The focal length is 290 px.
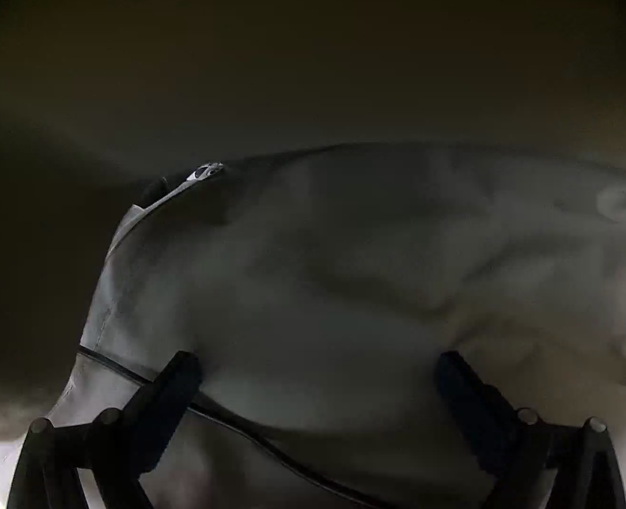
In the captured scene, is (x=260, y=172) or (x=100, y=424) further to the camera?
(x=260, y=172)

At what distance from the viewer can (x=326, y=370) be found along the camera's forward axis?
0.367 ft

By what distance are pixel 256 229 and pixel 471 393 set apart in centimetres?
12.2

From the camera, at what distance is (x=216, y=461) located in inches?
3.80

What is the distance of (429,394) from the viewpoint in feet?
0.345

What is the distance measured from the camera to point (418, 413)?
102 millimetres

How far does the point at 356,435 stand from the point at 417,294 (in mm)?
67

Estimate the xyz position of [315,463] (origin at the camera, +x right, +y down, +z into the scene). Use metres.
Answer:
(0.001, 0.085, 0.096)

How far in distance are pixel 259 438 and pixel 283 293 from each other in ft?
0.215

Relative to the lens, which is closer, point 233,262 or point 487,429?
point 487,429

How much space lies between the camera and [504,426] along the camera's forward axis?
0.060m

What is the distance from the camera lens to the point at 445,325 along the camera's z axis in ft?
0.384

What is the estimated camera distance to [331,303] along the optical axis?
0.125m

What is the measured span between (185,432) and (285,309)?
0.243 feet

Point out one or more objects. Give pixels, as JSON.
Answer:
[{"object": "beige garment", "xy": [374, 280]}, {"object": "black cable", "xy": [280, 450]}]

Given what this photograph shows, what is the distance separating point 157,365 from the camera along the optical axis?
11.8 cm

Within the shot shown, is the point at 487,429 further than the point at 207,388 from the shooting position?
No

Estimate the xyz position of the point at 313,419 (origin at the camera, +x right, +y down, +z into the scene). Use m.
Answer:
(0.000, 0.066, 0.104)
